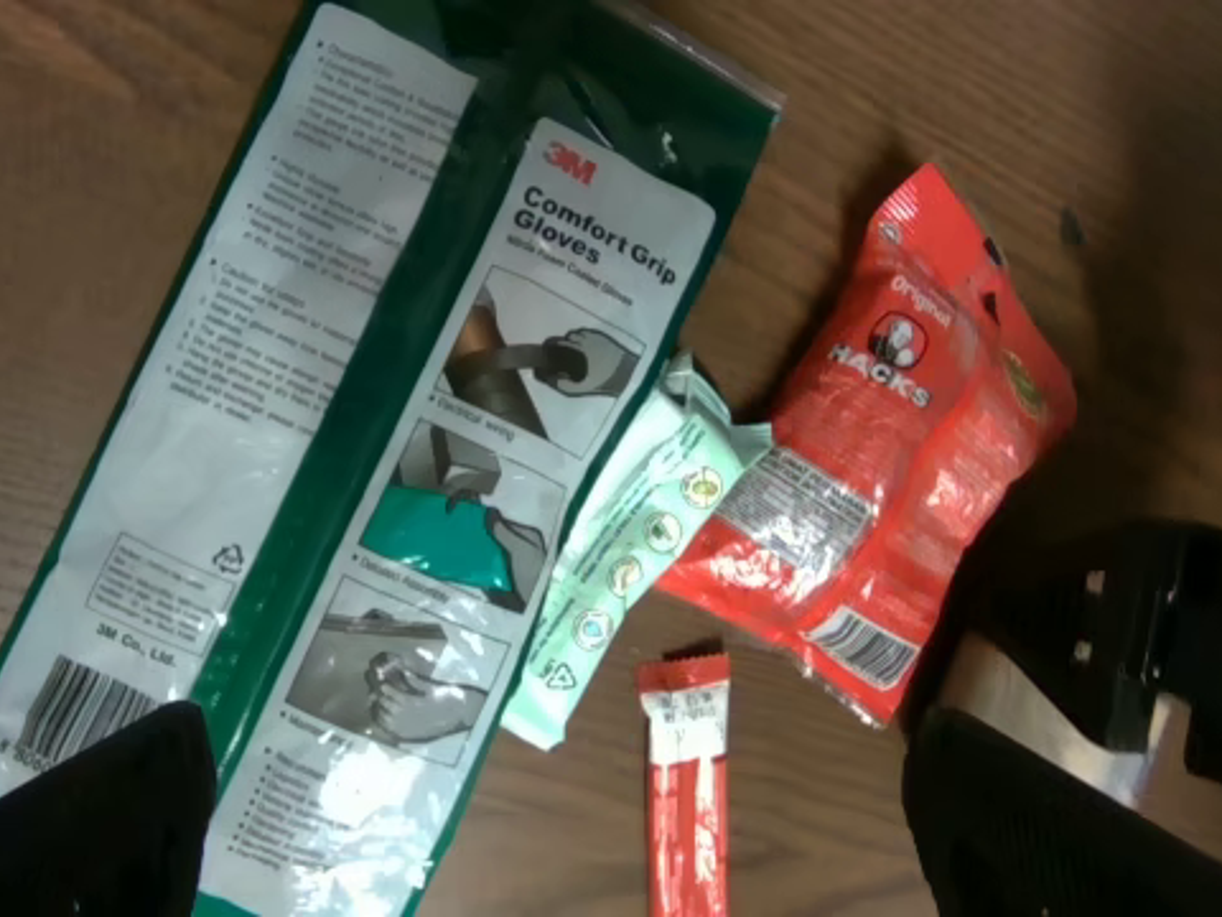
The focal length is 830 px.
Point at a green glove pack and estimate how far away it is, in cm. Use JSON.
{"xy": [500, 149], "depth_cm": 23.3}
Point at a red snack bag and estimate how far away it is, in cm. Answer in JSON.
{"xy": [922, 408], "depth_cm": 26.2}
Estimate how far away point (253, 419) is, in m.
0.229
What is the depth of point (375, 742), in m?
0.229
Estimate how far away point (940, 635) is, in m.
0.324
